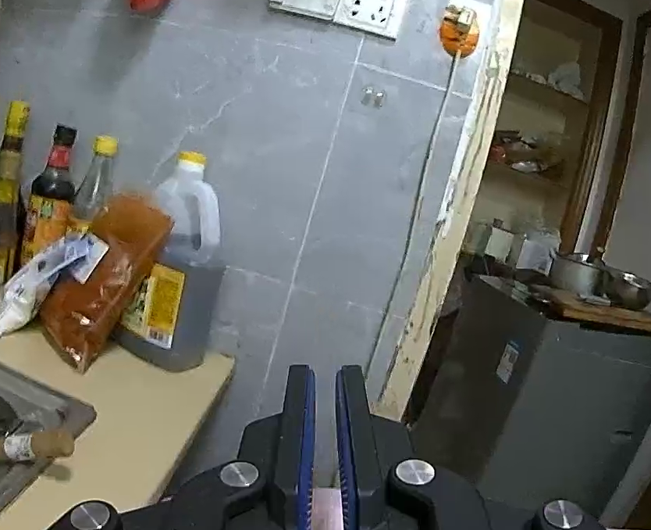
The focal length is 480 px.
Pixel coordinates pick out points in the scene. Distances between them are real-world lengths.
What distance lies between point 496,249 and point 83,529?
193.3 centimetres

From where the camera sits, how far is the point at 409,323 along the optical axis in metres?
0.64

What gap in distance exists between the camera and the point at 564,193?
6.091ft

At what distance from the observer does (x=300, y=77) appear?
1.916 feet

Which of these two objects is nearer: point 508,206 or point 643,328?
point 643,328

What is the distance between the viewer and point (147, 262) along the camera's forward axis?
1.676 ft

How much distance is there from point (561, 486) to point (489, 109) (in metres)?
1.02

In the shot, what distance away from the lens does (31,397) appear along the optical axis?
1.258 ft

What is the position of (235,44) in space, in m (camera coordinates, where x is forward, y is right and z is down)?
(0.579, -0.118, -0.288)

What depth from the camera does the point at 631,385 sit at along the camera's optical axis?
104.1 cm

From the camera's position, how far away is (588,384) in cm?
102.5

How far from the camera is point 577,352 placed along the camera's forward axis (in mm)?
1007

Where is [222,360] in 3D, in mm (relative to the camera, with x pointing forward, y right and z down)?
(628, -138, 128)

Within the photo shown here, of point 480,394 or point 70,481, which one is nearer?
point 70,481

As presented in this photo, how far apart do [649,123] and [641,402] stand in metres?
1.05

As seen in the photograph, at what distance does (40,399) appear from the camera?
1.272 ft

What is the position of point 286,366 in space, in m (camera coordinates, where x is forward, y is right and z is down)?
(0.647, -0.054, 0.138)

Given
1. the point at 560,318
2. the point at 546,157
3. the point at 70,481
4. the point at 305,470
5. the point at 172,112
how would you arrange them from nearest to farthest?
the point at 305,470, the point at 70,481, the point at 172,112, the point at 560,318, the point at 546,157

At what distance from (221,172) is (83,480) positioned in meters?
0.41

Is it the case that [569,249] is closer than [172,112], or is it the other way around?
[172,112]

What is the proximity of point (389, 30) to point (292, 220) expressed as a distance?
0.911 feet

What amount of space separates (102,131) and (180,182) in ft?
0.59

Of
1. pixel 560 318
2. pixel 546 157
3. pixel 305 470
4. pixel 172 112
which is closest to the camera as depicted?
pixel 305 470
